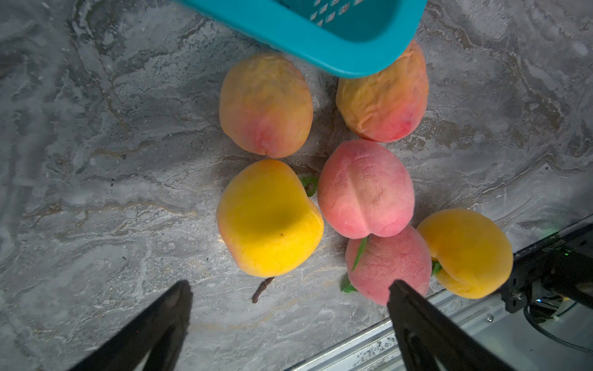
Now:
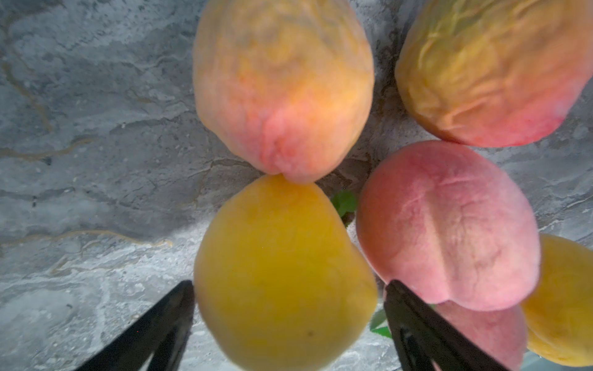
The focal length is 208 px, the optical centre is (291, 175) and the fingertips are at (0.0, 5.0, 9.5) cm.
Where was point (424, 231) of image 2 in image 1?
[347, 187]
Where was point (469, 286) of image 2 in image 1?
[371, 215]
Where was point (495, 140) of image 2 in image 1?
[383, 136]
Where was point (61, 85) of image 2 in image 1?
[137, 111]
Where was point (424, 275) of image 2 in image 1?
[350, 213]
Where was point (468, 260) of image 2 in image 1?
[369, 199]
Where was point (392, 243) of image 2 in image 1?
[332, 197]
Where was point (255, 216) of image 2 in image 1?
[252, 176]
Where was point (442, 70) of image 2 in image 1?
[352, 99]
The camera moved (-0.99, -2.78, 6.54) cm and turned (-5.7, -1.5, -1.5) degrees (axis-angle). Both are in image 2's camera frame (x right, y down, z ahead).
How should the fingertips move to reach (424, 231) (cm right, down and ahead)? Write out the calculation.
In image 1: (347, 187)
Lens distortion: small
Corrected for the turn = (347, 187) rotated by (5.7, 1.5, 1.5) degrees = (353, 168)
Parallax in x = 353 - 424 = -71 px
Pixels from centre = 353 - 291 = 62 px
Depth = (focal length · move right - pixels from centre · move ahead) / parallax = (208 · (-0.99) - 62 · 6.54) / (-71) = (-205.92 - 405.48) / (-71) = -611.4 / (-71) = 8.6 cm
Right of the camera = (x - centre x) · depth / focal length = (424 - 291) · 8.6 / 208 = 5.5 cm
Down from the camera = (y - centre y) · depth / focal length = (231 - 175) · 8.6 / 208 = 2.3 cm
From the fingertips = (right, down, depth) - fingertips = (5.5, 2.3, 8.6) - (0.0, 5.0, 9.5) = (5.5, -2.7, -0.9) cm
Between the fingers? no
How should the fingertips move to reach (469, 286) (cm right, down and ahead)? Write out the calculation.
In image 1: (371, 215)
Lens distortion: small
Corrected for the turn = (371, 215) rotated by (5.7, 1.5, 1.5) degrees = (375, 196)
Parallax in x = 375 - 469 = -94 px
Pixels from centre = 375 - 291 = 84 px
Depth = (focal length · move right - pixels from centre · move ahead) / parallax = (208 · (-0.99) - 84 · 6.54) / (-94) = (-205.92 - 549.36) / (-94) = -755.28 / (-94) = 8.0 cm
Right of the camera ≈ 6.9 cm
Down from the camera ≈ 4.0 cm
From the fingertips = (right, down, depth) - fingertips = (6.9, 4.0, 8.0) - (0.0, 5.0, 9.5) = (6.9, -1.0, -1.5) cm
Between the fingers? no
